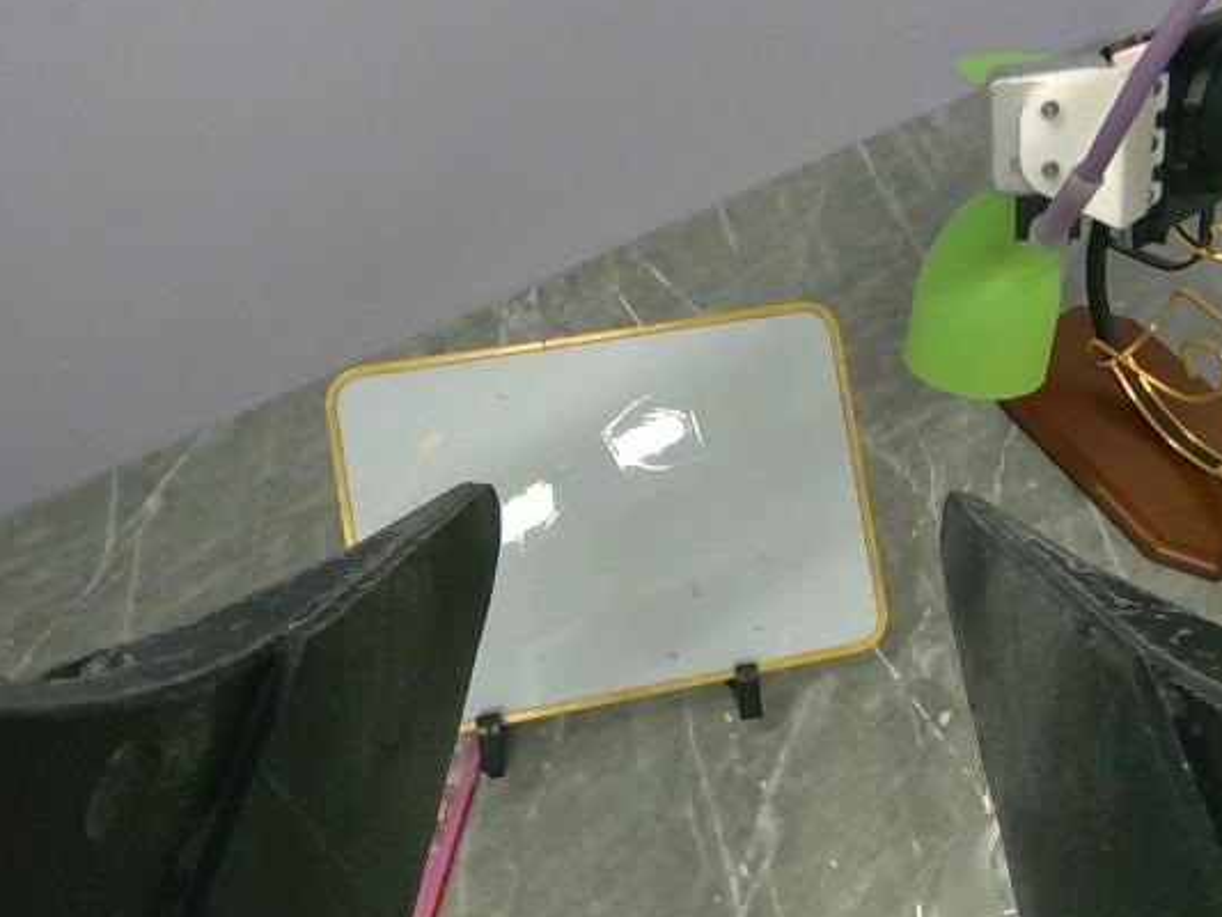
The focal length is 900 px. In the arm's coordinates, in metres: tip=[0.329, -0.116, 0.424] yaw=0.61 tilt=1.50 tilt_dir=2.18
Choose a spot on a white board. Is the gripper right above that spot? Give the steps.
White board: at (670, 466)
Going straight down, the gripper lands at: (756, 886)
Gap right in the image ≈ -0.049 m
Gap up in the image ≈ 0.206 m
Image right, in the arm's axes = (cos(yaw), sin(yaw)) = (cos(0.61), sin(0.61)) = (0.820, 0.573)
Image up, in the arm's axes = (-sin(yaw), cos(yaw)) = (-0.573, 0.820)
Move = gap right * image right + gap up * image up = -0.049 * (0.820, 0.573) + 0.206 * (-0.573, 0.820) = (-0.158, 0.141) m
Goal = tip + move = (0.329, -0.116) + (-0.158, 0.141) = (0.171, 0.025) m
Length of the move = sqrt((-0.158)^2 + 0.141^2) = 0.212 m
Lined up (within 0.02 m)? 0.212 >= 0.02, so no
